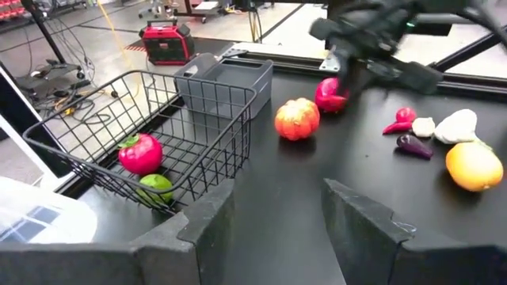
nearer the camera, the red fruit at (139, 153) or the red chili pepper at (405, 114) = The red fruit
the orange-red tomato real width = 0.08 m
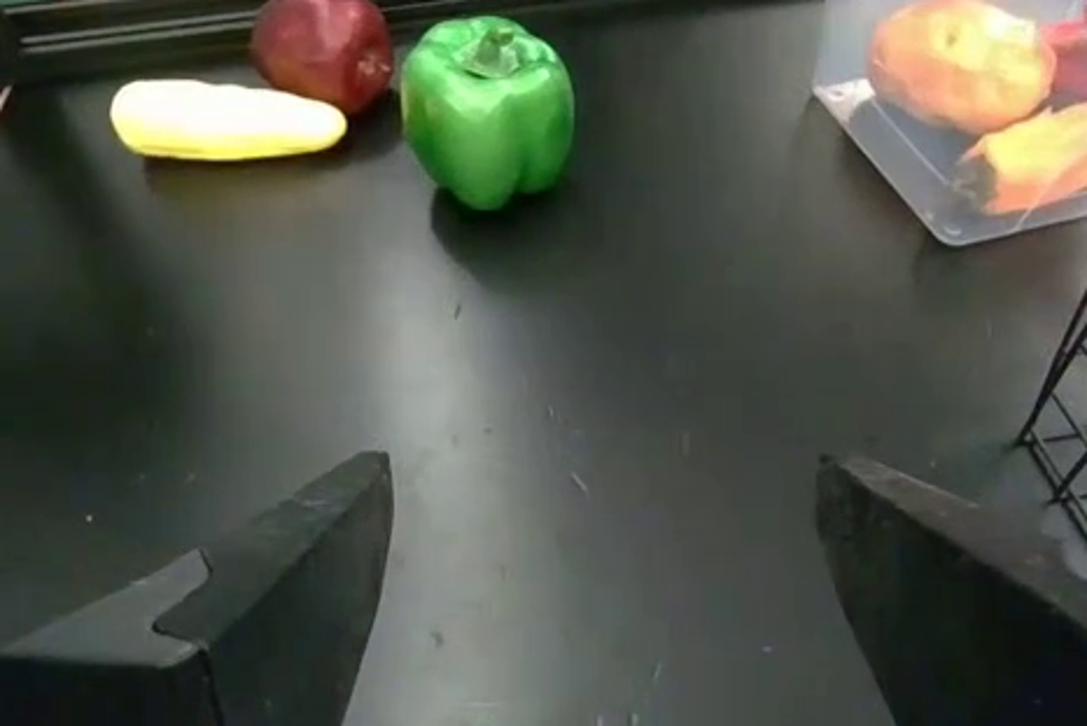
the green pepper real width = 0.08 m
